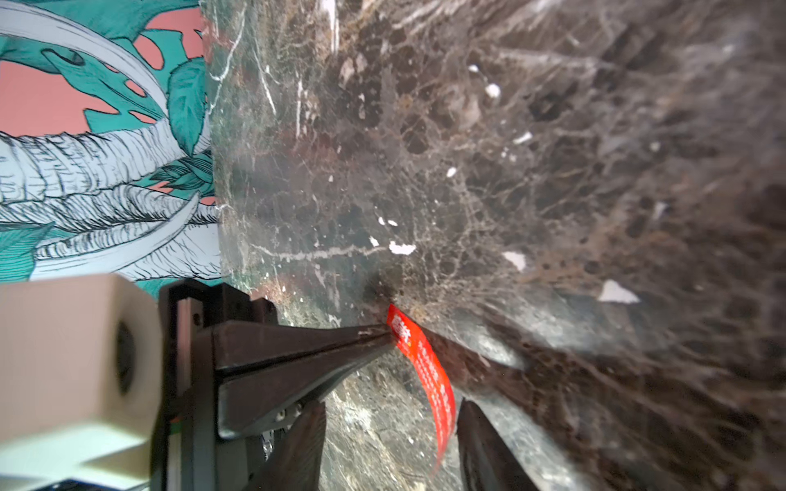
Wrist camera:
Q1. Would lining up on the red label at <413, 343> mean heading right? (Y/N)
A1. Y

Q2. What forward advance puts the fingertips level with the red label at <413, 343>, in metres?
A2. 0.041

